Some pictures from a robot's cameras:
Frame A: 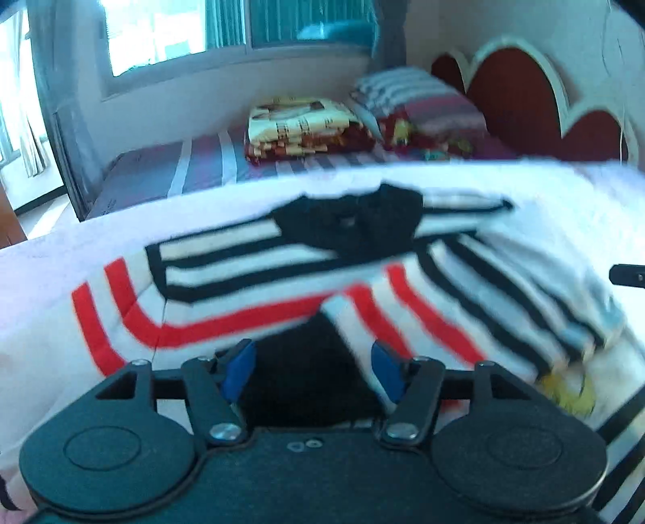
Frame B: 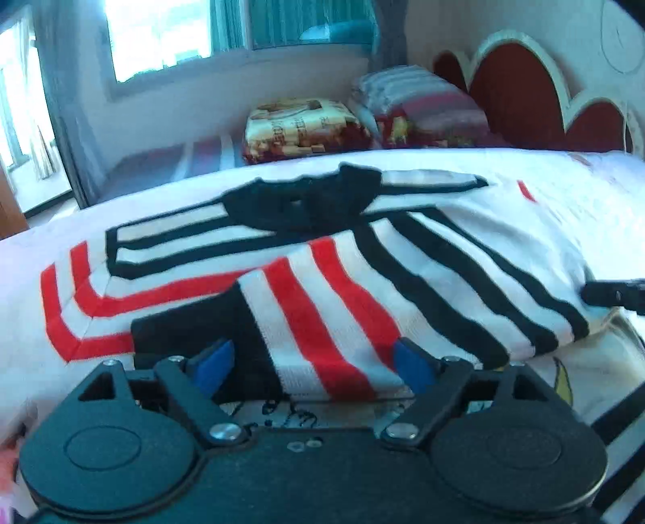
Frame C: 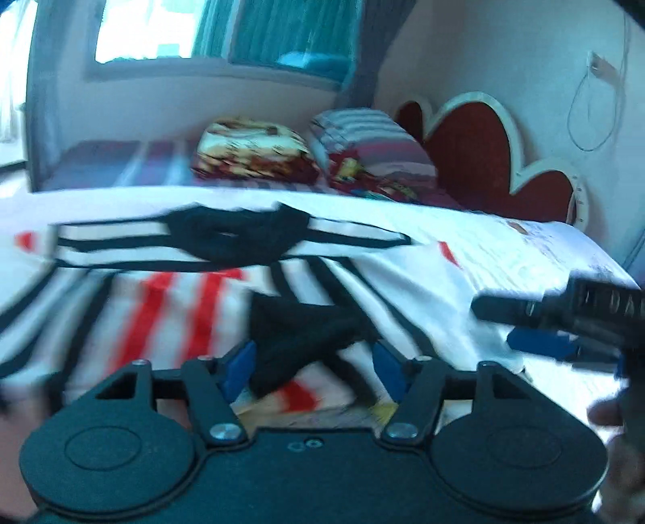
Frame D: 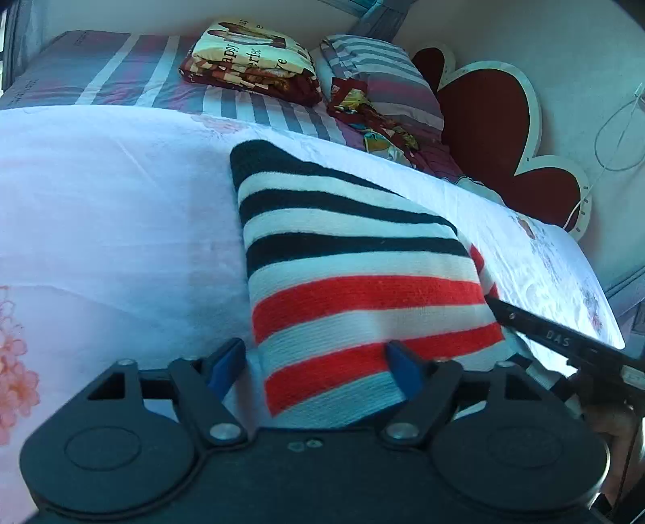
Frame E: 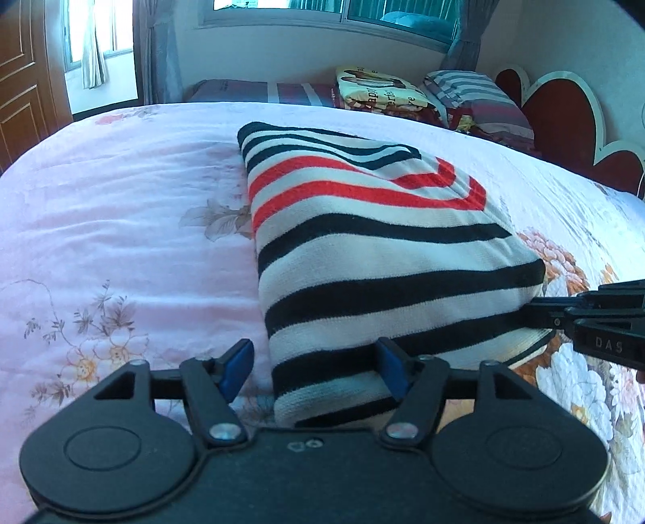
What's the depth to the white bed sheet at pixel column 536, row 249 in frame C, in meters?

0.481

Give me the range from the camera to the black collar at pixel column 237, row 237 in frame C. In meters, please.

0.264

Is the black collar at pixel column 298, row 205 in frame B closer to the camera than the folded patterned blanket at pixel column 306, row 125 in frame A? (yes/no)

yes

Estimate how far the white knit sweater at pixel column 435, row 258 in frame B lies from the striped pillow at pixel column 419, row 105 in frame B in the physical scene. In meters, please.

1.172

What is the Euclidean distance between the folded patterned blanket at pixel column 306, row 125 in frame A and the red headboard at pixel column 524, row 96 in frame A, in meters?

1.047

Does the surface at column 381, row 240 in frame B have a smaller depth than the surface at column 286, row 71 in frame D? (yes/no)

yes

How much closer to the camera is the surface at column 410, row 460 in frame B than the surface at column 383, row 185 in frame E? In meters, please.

0.164

